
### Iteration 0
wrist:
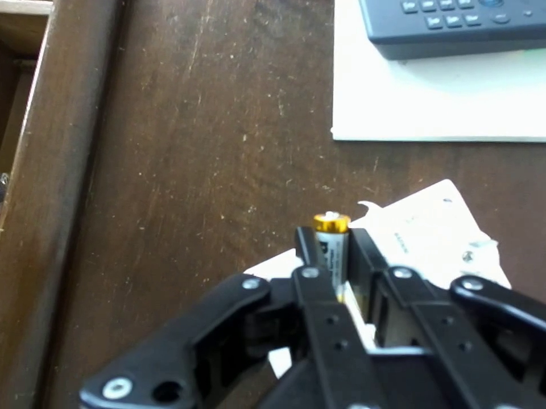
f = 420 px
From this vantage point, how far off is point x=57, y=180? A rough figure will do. Somewhere near 23 cm.

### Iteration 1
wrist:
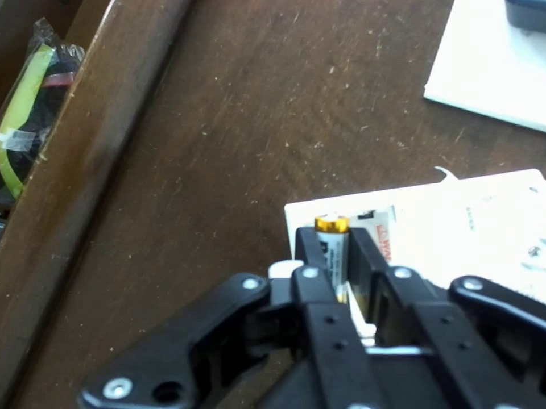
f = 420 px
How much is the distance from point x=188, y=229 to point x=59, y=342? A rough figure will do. Straight line: 10 cm.
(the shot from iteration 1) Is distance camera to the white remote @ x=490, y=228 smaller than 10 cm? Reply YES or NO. NO
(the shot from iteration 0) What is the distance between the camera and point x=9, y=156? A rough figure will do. Close to 38 cm.
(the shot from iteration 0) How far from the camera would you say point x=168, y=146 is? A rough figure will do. Looks like 25 cm.
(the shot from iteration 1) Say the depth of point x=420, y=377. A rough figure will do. Depth: 9 cm.
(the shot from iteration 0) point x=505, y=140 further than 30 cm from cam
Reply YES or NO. NO
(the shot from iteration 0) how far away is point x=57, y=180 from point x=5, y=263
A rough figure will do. The distance is about 5 cm.
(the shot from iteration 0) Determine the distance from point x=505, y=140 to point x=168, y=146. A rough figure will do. Around 19 cm, point to point.
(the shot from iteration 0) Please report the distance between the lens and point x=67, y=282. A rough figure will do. Point x=67, y=282 sits about 24 cm away.
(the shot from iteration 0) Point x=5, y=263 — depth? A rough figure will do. Roughly 21 cm.
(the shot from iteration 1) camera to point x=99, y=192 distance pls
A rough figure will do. Roughly 23 cm from the viewpoint.
